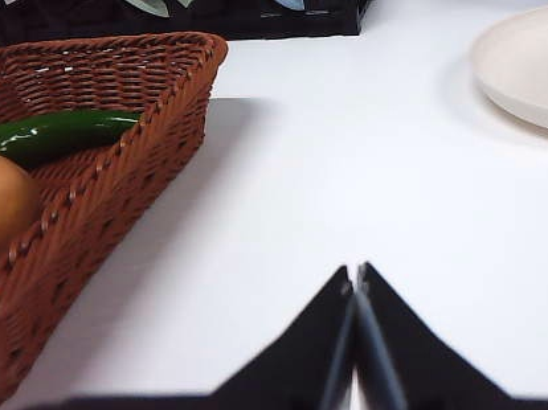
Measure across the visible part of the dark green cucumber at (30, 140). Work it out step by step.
True size ~ 3.0 cm
Opposite edges: (26, 119), (36, 165)
Apparent size = sqrt((36 - 26)**2 + (165 - 119)**2) = 47 px
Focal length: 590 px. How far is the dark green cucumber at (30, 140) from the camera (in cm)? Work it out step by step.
Depth = focal length * true size / apparent size = 590 * 3.0 / 47 = 37.7 cm
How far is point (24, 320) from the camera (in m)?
0.25
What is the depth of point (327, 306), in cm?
10.5
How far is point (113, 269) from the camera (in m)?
0.32
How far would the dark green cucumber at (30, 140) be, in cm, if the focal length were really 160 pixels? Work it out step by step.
Depth = focal length * true size / apparent size = 160 * 3.0 / 47 = 10.2 cm
